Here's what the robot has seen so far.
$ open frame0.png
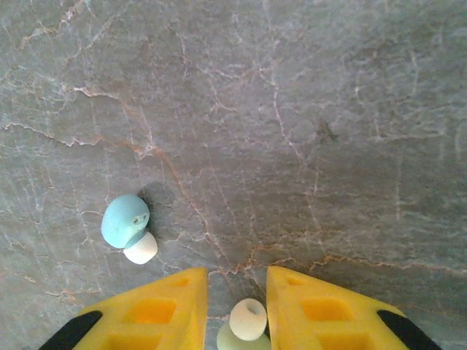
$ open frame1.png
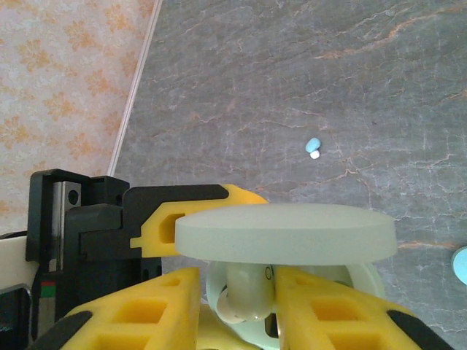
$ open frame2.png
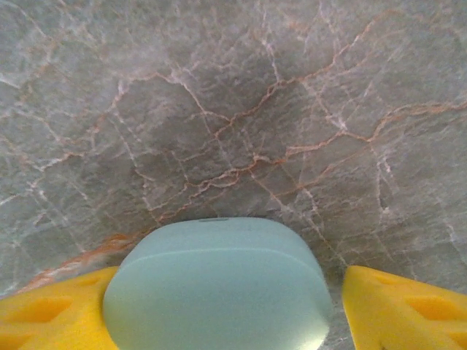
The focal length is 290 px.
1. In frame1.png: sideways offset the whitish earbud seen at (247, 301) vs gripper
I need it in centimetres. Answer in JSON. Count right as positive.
{"right_cm": 0.3}
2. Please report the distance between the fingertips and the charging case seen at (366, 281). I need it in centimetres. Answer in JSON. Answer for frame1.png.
{"value_cm": 4.1}
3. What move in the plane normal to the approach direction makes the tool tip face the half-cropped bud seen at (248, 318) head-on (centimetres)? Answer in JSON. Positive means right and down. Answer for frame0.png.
{"right_cm": 0.4, "down_cm": 1.1}
